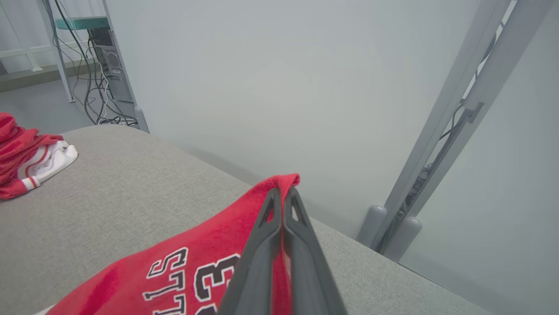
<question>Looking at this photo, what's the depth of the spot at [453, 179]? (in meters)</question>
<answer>0.364m</answer>
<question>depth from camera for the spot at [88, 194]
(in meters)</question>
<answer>0.289m</answer>
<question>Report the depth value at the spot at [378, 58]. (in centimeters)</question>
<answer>34.4cm</answer>
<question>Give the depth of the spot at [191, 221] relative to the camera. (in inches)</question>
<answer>10.8in</answer>
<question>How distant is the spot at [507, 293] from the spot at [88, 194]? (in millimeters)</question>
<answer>730mm</answer>
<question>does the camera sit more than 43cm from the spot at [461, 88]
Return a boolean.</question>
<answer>false</answer>
